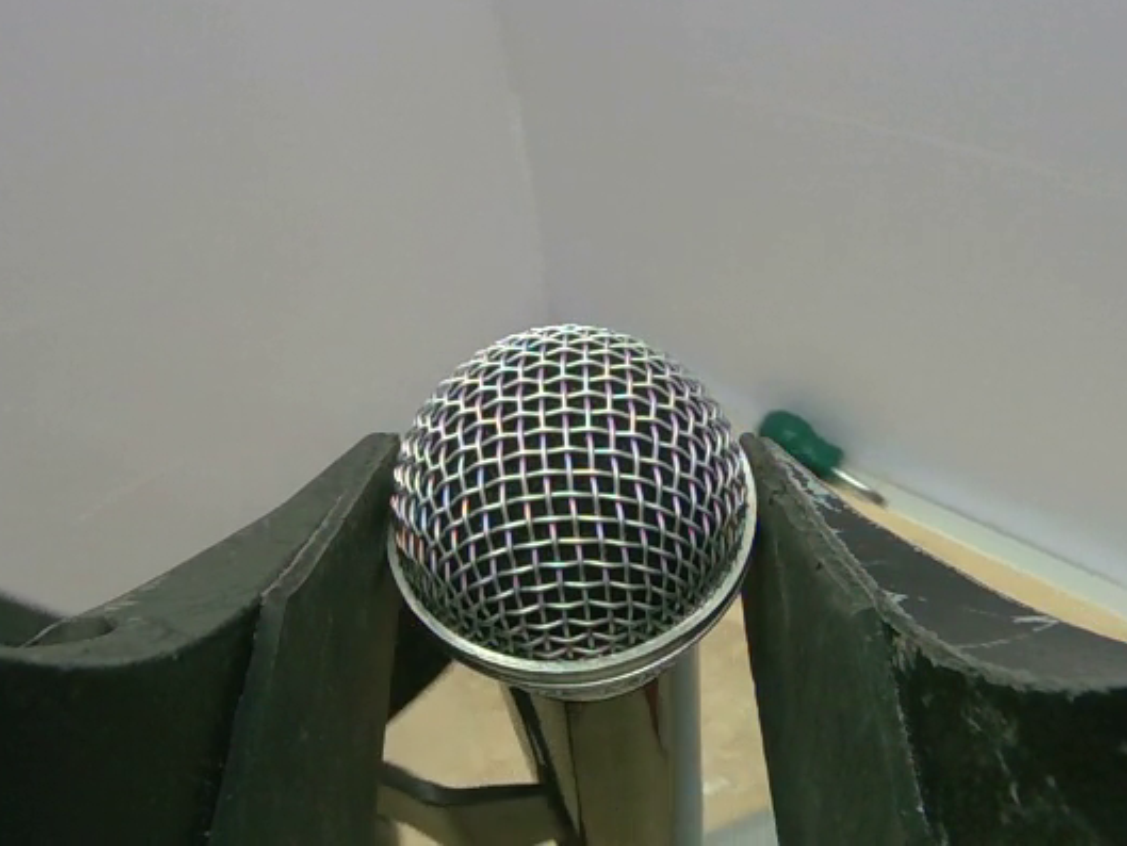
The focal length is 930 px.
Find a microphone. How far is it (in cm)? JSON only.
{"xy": [574, 506], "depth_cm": 11.2}
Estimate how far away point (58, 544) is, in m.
0.494
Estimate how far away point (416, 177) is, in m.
0.598
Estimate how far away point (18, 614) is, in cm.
17.3
